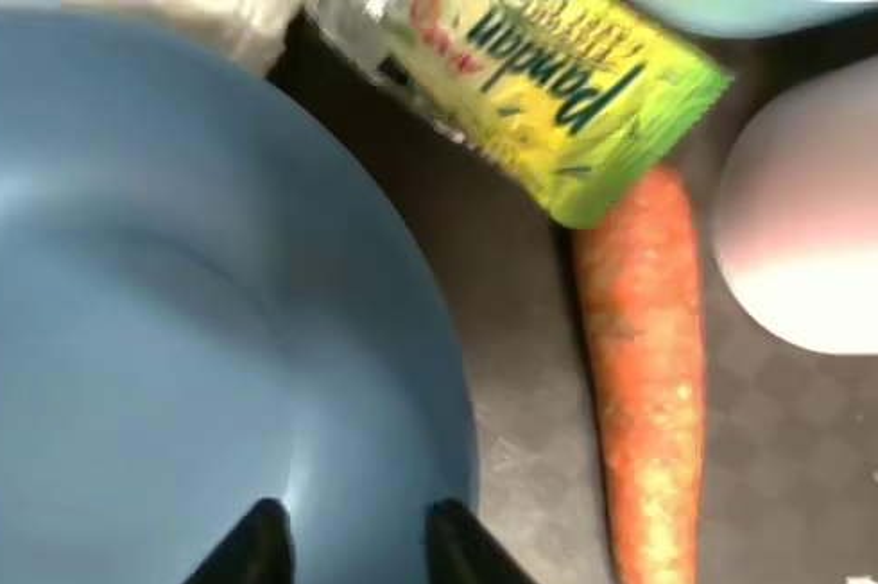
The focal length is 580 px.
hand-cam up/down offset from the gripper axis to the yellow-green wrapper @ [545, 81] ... Up by 63 mm
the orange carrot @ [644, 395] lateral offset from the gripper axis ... Right by 72 mm
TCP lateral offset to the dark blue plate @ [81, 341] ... Left by 80 mm
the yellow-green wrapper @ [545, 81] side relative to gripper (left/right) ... Right
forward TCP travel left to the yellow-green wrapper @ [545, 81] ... 89 mm
